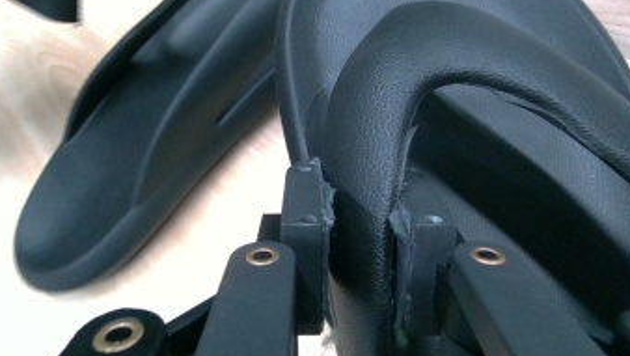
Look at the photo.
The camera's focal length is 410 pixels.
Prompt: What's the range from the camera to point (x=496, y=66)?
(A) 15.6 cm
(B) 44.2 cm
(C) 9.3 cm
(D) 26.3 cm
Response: (C)

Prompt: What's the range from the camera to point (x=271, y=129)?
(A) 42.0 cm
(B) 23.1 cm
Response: (B)

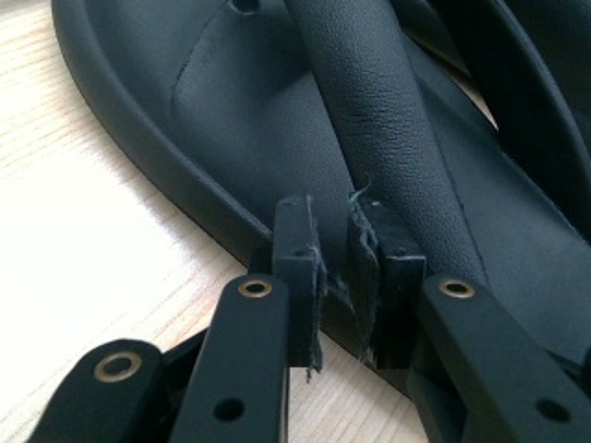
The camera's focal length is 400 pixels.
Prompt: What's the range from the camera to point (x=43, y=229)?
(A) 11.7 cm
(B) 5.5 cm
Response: (A)

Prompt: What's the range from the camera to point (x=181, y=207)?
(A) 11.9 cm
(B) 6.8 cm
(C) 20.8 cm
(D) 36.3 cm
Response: (A)

